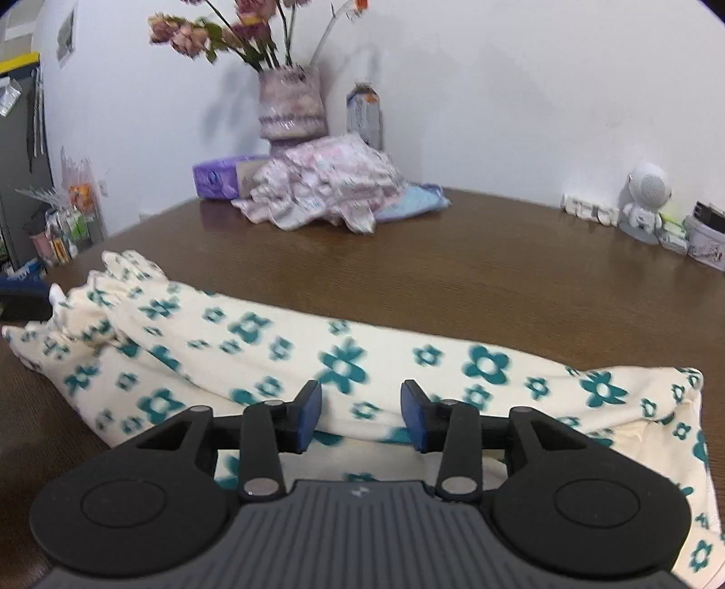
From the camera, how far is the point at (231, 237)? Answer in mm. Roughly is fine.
Approximately 396 mm.
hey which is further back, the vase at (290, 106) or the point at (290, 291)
The vase at (290, 106).
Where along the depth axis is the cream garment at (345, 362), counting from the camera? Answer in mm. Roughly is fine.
Approximately 191 mm.
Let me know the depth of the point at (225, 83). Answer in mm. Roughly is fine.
Approximately 703 mm.
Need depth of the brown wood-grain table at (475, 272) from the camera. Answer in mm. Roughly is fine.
Approximately 307 mm.
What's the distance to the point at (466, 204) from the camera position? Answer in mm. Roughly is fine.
Approximately 502 mm.
